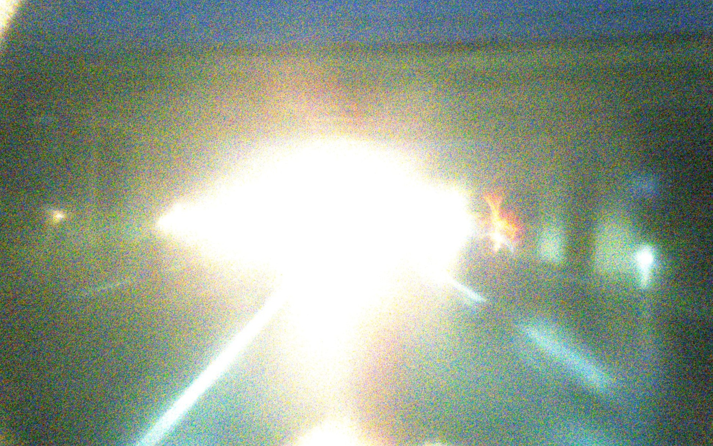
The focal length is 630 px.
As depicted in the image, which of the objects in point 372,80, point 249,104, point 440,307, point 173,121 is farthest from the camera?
point 440,307

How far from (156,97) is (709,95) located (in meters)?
18.3

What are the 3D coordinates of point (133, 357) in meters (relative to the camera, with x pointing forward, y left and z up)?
(6.89, 2.43, -1.40)

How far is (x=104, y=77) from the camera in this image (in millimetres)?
22836

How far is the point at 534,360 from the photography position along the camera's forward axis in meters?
6.77

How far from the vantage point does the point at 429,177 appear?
57.7m

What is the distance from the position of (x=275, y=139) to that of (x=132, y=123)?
7.16 m

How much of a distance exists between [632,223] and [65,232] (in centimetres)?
2184

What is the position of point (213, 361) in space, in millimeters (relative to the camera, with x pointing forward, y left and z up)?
(6402, 1450, -1341)

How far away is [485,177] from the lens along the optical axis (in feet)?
187

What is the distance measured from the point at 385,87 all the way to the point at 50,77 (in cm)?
1273

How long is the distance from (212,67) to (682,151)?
1478 cm

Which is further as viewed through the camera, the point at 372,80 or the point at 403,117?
the point at 403,117

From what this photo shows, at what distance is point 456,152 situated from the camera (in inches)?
2254

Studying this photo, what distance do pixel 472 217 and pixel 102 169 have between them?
37.2 metres

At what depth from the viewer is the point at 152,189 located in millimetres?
33600

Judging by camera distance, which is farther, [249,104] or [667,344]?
[249,104]

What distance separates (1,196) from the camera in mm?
34071

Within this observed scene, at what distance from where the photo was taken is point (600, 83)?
1894 cm

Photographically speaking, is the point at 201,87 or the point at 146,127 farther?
the point at 146,127

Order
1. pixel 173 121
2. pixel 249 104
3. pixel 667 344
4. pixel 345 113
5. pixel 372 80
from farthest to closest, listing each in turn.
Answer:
pixel 173 121 → pixel 345 113 → pixel 249 104 → pixel 372 80 → pixel 667 344

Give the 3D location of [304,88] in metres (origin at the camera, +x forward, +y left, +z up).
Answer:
(21.75, 1.82, 4.45)

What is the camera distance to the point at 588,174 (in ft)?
53.3
